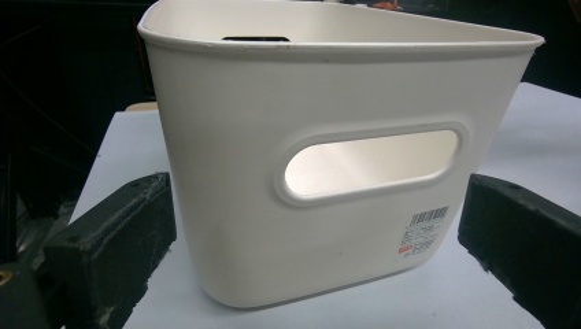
depth from camera for pixel (21, 165)
(in centimeters) Just the number. -> 104.8
How far away does pixel (520, 291) sit from the point where this was shot? (in centimeters) Just the number. -> 7.0
What's the camera depth reading for pixel (188, 257)? (in centimeters) Just the number. -> 21.5
Camera-to-pixel (366, 232) range? (in centimeters) Just the number. -> 16.1
Looking at this photo, is pixel (207, 185) or pixel (115, 29) farther from where the picture was taken? -> pixel (115, 29)
How far into the scene is pixel (251, 177), counting from the camera? (in centimeters) Just the number. -> 11.9
